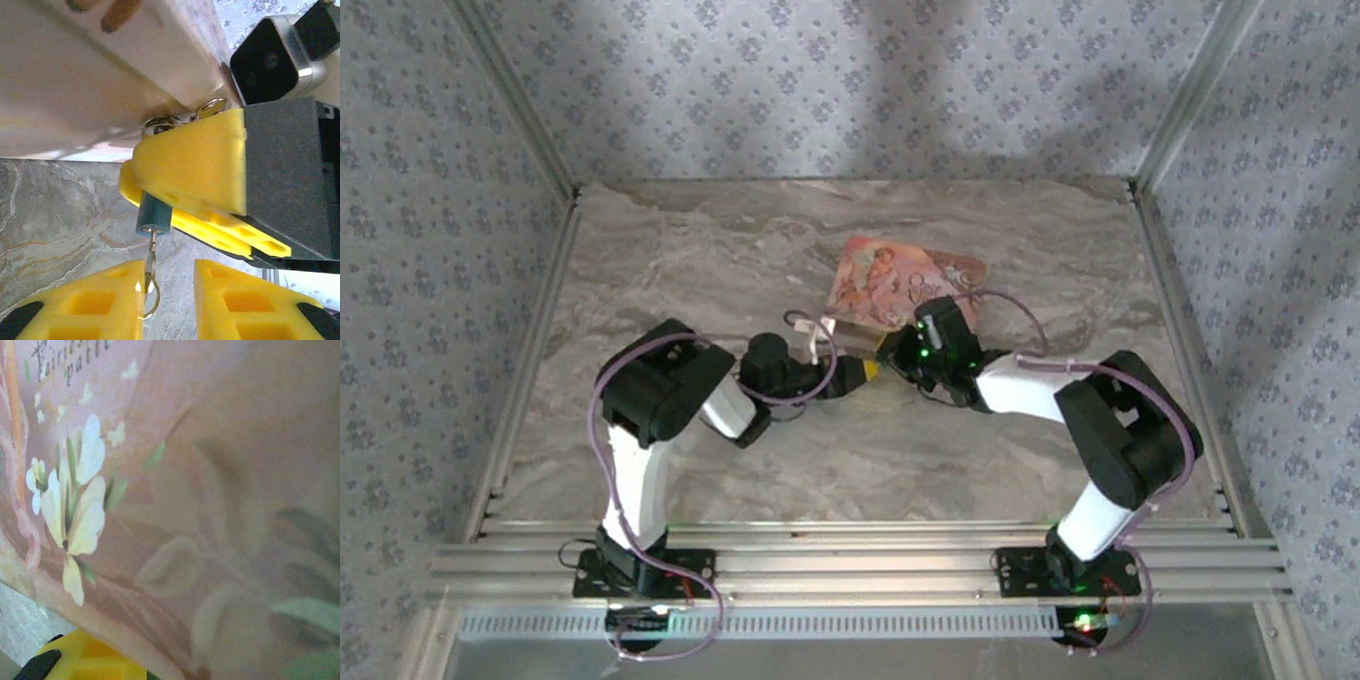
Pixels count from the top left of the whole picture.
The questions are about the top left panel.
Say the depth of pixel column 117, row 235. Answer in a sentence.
Pixel column 117, row 235 has a depth from the camera of 15.8 centimeters.
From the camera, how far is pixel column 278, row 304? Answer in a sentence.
The camera depth at pixel column 278, row 304 is 6.3 centimeters.
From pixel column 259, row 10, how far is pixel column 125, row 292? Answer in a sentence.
Going straight from pixel column 259, row 10 to pixel column 125, row 292 covers 66.1 centimeters.
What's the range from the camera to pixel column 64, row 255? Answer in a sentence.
The distance from the camera to pixel column 64, row 255 is 12.0 centimeters.
